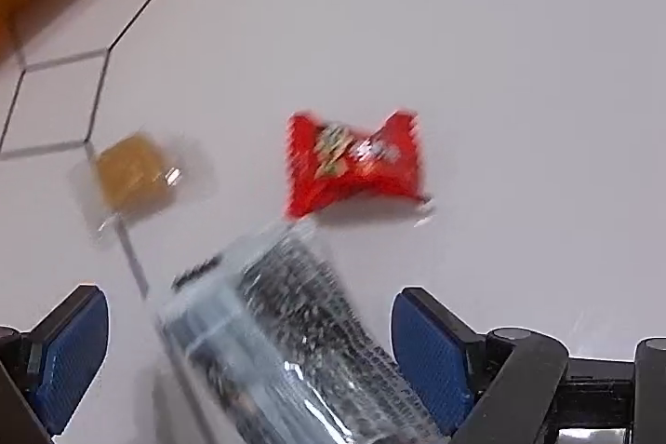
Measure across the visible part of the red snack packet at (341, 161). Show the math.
Physical size: about 3.8 cm
Edges: (288, 167), (421, 154)
Size in pixels = sqrt((421 - 288)^2 + (167 - 154)^2) = 134 px
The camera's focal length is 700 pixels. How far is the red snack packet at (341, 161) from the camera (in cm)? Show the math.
Distance = focal length * physical size / size in pixels = 700 * 3.8 / 134 = 19.9 cm
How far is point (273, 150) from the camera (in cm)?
22.4
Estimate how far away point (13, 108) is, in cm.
28.6
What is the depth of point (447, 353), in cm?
10.4
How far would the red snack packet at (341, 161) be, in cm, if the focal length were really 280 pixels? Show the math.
Distance = focal length * physical size / size in pixels = 280 * 3.8 / 134 = 7.9 cm
